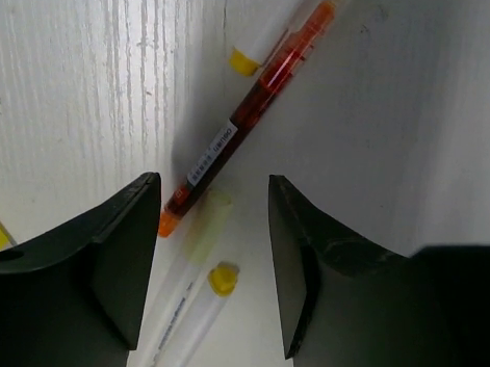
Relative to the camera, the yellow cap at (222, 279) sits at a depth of 18 cm.
